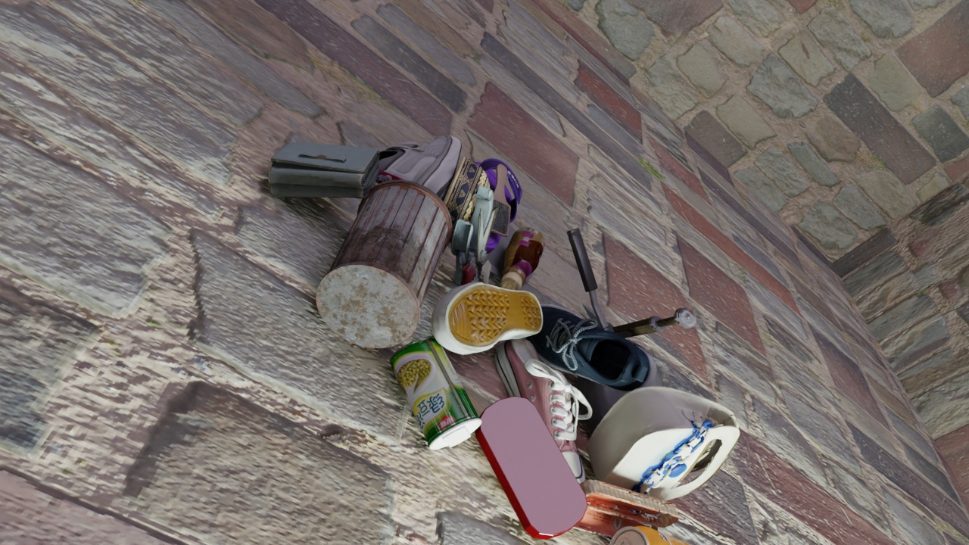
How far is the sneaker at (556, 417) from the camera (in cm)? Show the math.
Edge pixels: (495, 359), (583, 469)
Real span across the line of sight ≈ 19.3 cm
Span in pixels = √((583 - 495)² + (469 - 359)²) = 141 px
Focal length ≈ 690 px
Distance from the camera = focal length · real span / span in pixels = 690 · 19.3 / 141 = 94.4 cm
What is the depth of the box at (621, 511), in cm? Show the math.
Edge pixels: (580, 486), (678, 516)
Real span across the line of sight ≈ 13.4 cm
Span in pixels = √((678 - 580)² + (516 - 486)²) = 102 px
Distance from the camera = focal length · real span / span in pixels = 690 · 13.4 / 102 = 90.6 cm
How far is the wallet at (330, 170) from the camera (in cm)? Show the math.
Edge pixels: (269, 168), (377, 171)
Real span across the line of sight ≈ 14.3 cm
Span in pixels = √((377 - 269)² + (171 - 168)²) = 108 px
Distance from the camera = focal length · real span / span in pixels = 690 · 14.3 / 108 = 91.4 cm
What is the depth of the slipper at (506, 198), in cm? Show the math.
Edge pixels: (485, 159), (492, 250)
Real span across the line of sight ≈ 15.9 cm
Span in pixels = √((492 - 485)² + (250 - 159)²) = 91 px
Distance from the camera = focal length · real span / span in pixels = 690 · 15.9 / 91 = 120.6 cm
